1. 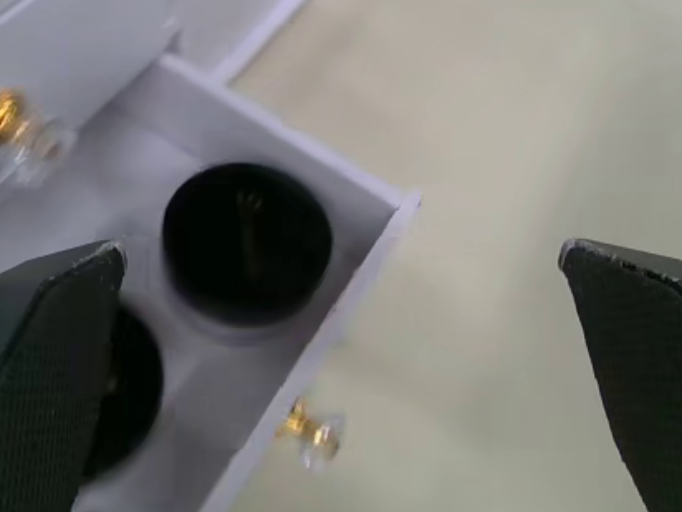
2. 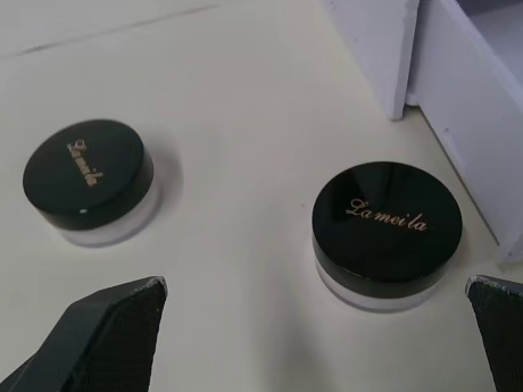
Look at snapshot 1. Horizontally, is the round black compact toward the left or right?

left

